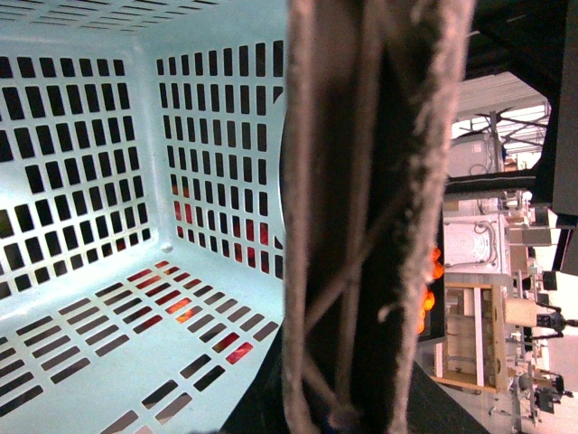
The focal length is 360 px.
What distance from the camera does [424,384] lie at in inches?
2.35

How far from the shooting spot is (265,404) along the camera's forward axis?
5.4 centimetres
